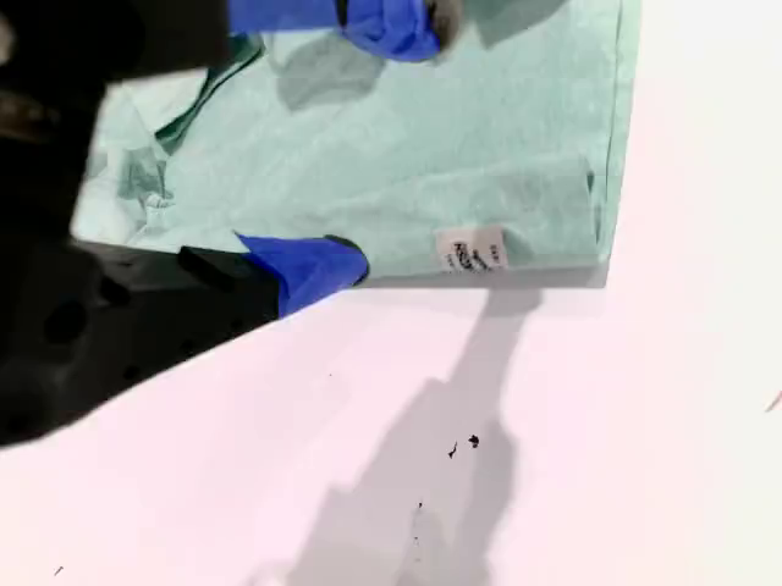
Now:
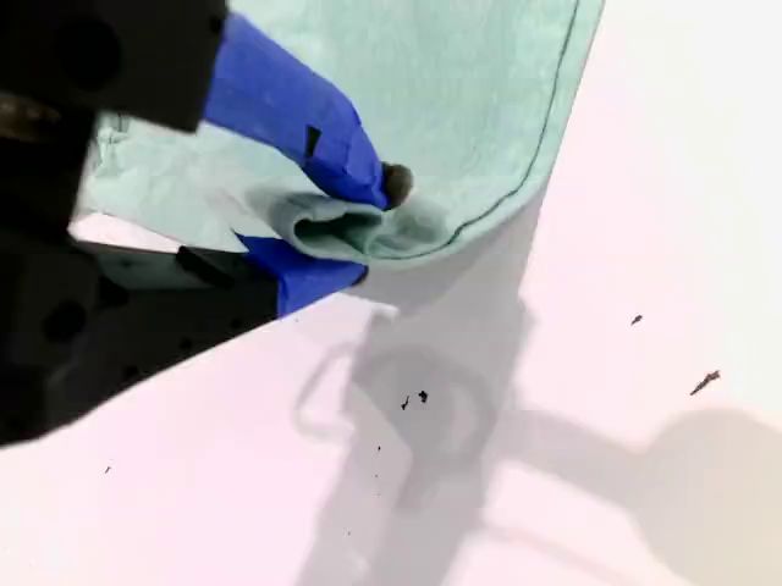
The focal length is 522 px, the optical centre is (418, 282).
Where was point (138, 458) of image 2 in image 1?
[103, 557]
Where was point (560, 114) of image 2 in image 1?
[617, 172]
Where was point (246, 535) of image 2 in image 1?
out of view
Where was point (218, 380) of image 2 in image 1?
[234, 445]
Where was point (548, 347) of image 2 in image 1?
[619, 367]
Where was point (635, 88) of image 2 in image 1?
[680, 152]
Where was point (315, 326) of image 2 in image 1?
[363, 373]
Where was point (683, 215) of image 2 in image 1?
[737, 240]
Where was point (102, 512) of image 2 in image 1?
out of view
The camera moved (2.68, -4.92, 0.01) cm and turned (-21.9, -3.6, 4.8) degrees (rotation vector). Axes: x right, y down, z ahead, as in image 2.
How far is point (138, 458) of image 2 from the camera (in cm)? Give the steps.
In image 1: (103, 557)
Lens distortion: too large to triangulate
Depth ~ 24.1 cm
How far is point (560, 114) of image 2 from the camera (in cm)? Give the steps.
In image 1: (617, 172)
Lens distortion: too large to triangulate
Depth ~ 12.2 cm
